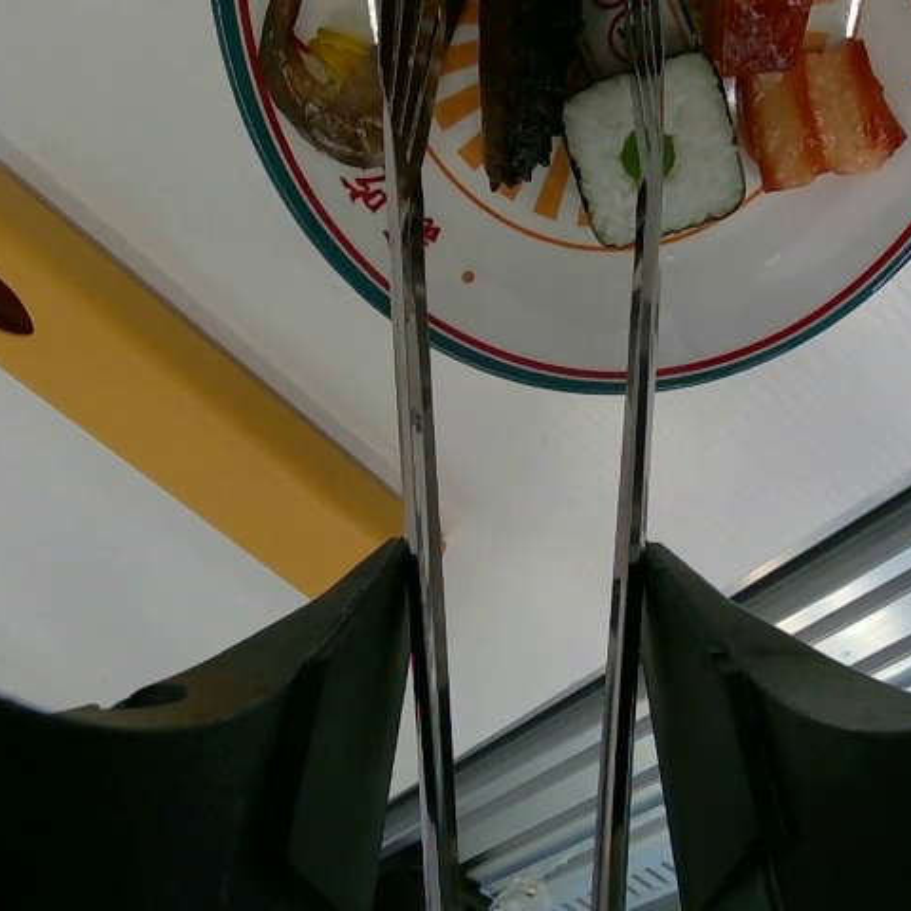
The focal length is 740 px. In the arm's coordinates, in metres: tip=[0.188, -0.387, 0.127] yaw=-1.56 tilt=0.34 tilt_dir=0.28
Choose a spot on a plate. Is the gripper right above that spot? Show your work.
Plate: at (530, 298)
Where the gripper would land: (562, 371)
Error right in the image ≈ -0.011 m
Error up in the image ≈ 0.019 m
Image right, in the arm's axes = (cos(yaw), sin(yaw)) = (cos(-1.56), sin(-1.56)) = (0.011, -1.000)
Image up, in the arm's axes = (-sin(yaw), cos(yaw)) = (1.000, 0.011)
Move = error right · image right + error up · image up = -0.011 · (0.011, -1.000) + 0.019 · (1.000, 0.011) = (0.019, 0.011) m
New position = tip + move = (0.188, -0.387) + (0.019, 0.011) = (0.207, -0.376) m
Length of the move = √(0.019² + 0.011²) = 0.022 m
Lined up (within 0.02 m)? 0.022 ≥ 0.02, so no
